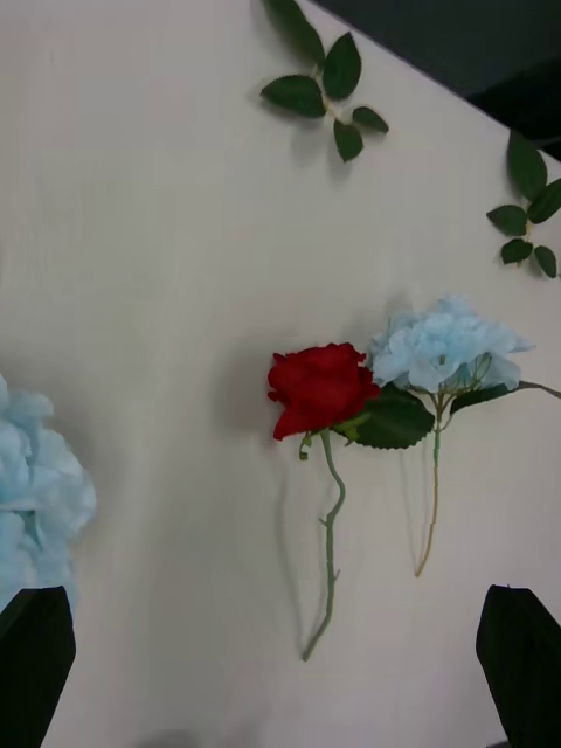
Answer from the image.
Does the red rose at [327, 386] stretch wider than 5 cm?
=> Yes.
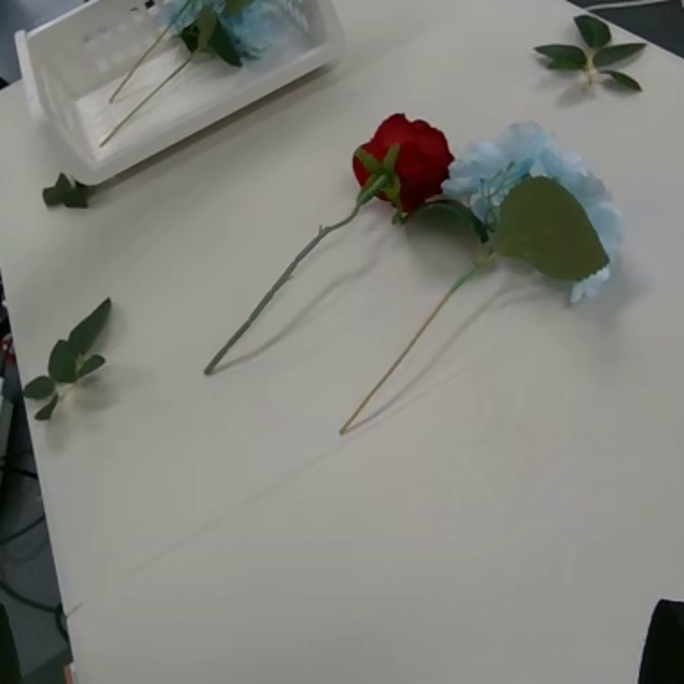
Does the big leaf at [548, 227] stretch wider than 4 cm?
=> Yes.
